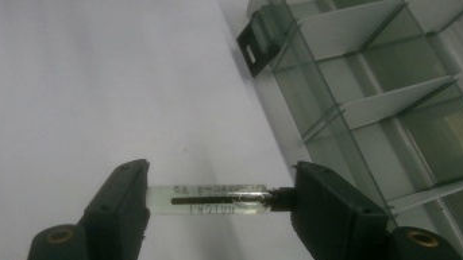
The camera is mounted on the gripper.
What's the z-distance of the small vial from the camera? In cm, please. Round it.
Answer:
Around 9 cm.
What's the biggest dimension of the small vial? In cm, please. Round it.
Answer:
About 4 cm, I think.
